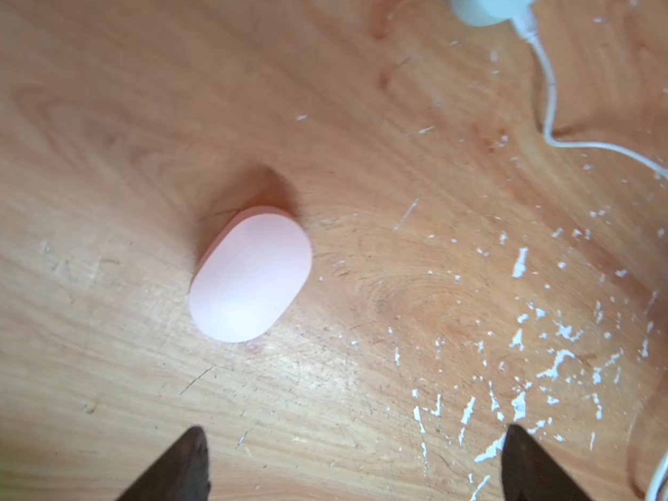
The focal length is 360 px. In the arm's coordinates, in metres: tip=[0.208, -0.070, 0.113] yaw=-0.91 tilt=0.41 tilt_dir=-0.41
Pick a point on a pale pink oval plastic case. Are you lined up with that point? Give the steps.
Pale pink oval plastic case: at (255, 267)
Spot straight below the gripper: (292, 312)
Error right in the image ~ -0.016 m
Error up in the image ~ 0.022 m
Image right, in the arm's axes = (cos(yaw), sin(yaw)) = (cos(-0.91), sin(-0.91)) = (0.614, -0.790)
Image up, in the arm's axes = (-sin(yaw), cos(yaw)) = (0.790, 0.614)
Move = error right * image right + error up * image up = -0.016 * (0.614, -0.790) + 0.022 * (0.790, 0.614) = (0.008, 0.026) m
New position = tip + move = (0.208, -0.070) + (0.008, 0.026) = (0.216, -0.044) m
Length of the move = sqrt(0.008**2 + 0.026**2) = 0.027 m
Lined up (within 0.02 m)? 0.027 >= 0.02, so no
